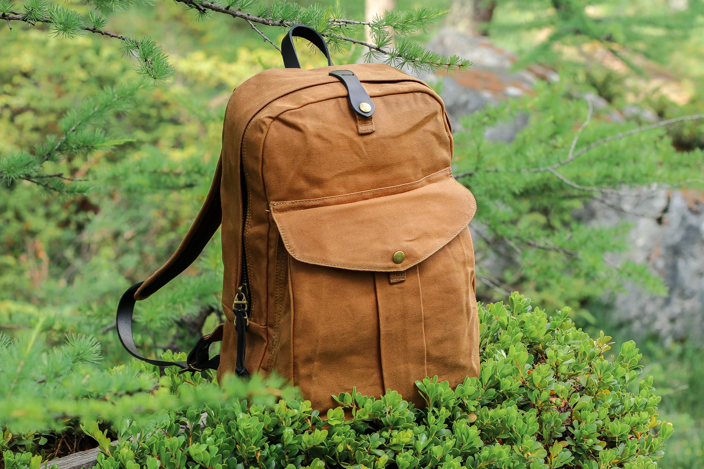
Checking: how far is the leather tab loop located at (305, 35) from my camera right now? Roughly is fine.
0.86 m
Kindly provide the distance between point (337, 287) and the backpack located at (333, 236). Roughly is fine.
0.06 m
How far off is the backpack located at (333, 236) from whoever took this picture? Roughly is fine.
0.74 m
Range to the padded shoulder strap located at (171, 272)? Roughly is fine.
0.91 m
What's the depth of the front flap pocket in this frame? Roughly is fine.
0.76 m
